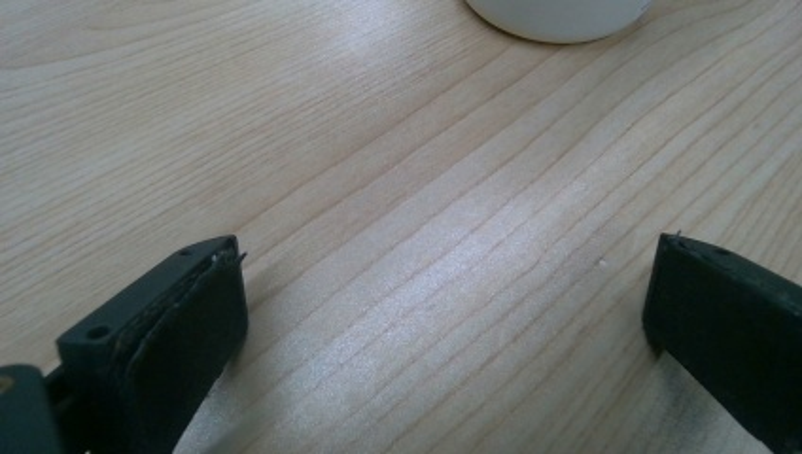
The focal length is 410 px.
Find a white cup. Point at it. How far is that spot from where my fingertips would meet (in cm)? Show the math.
Where the fingertips would meet: pixel (436, 254), depth ≈ 11.4 cm
White cup: pixel (553, 21), depth ≈ 13.5 cm
Ahead = object depth - fingertip depth = 13.5 - 11.4 = 2.1 cm
Right of the fingertips ≈ 4.1 cm
Down from the fingertips ≈ -7.5 cm
Distance = sqrt(ahead^2 + right^2 + down^2) = sqrt(2.1^2 + 4.1^2 + (-7.5)^2) = 8.8 cm
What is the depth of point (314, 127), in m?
0.13
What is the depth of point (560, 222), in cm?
11.6
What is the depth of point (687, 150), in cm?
12.6
